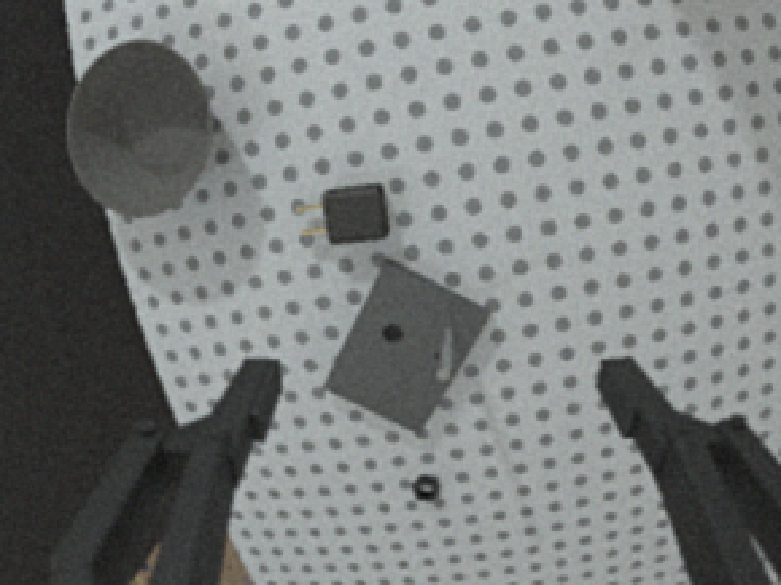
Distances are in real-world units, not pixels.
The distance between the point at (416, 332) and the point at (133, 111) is 20.8 centimetres.
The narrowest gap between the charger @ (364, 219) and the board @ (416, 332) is 1.2 centimetres.
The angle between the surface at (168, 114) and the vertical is 90°.
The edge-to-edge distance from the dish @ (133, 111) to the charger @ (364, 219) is 5.3 centimetres.
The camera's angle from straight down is 20°.
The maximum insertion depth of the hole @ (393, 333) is 0.9 centimetres.
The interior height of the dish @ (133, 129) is 3.3 centimetres.
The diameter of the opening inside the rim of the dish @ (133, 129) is 9.2 centimetres.
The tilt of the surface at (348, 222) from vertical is 89°.
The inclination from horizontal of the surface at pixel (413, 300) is 0°.
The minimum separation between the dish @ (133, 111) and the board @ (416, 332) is 10.4 centimetres.
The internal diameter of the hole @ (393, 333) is 1.2 centimetres.
